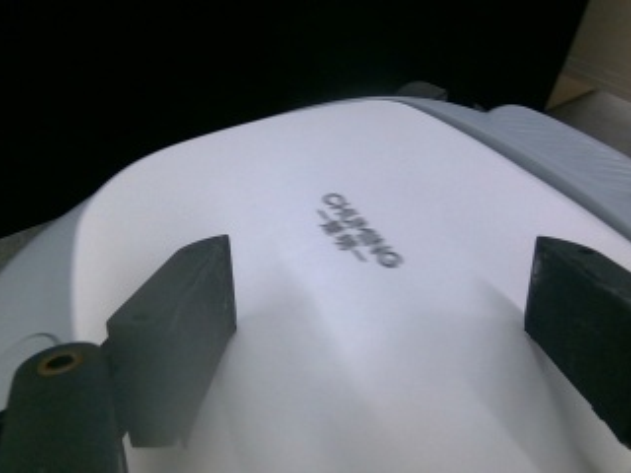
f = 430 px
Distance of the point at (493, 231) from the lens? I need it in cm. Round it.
Approximately 12 cm.

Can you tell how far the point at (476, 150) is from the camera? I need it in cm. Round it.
16 cm or so.

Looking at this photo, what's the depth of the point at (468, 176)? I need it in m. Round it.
Its depth is about 0.15 m.

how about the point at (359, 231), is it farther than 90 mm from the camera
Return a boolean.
True

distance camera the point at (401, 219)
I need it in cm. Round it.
Looks like 14 cm.

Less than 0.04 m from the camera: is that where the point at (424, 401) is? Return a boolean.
False

